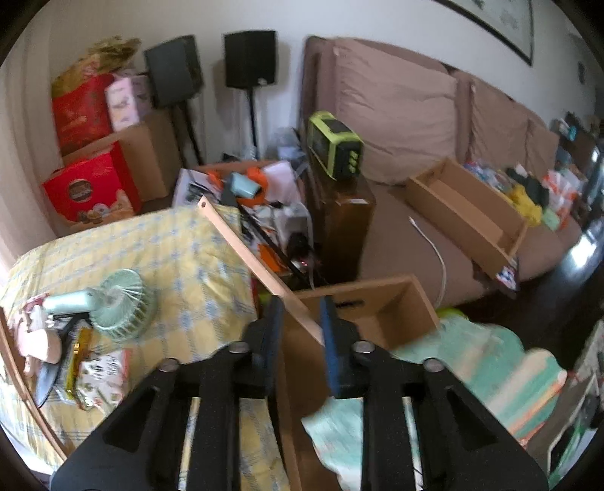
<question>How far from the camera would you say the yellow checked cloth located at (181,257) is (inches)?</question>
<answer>About 10.0 inches.</answer>
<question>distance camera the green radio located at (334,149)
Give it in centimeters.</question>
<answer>About 37.2 centimeters.</answer>
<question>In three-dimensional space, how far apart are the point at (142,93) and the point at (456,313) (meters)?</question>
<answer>About 1.122 meters.</answer>
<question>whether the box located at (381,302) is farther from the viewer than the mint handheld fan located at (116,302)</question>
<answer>Yes.</answer>
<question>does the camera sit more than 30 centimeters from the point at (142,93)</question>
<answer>Yes.</answer>
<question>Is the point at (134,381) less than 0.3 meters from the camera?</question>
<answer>Yes.</answer>
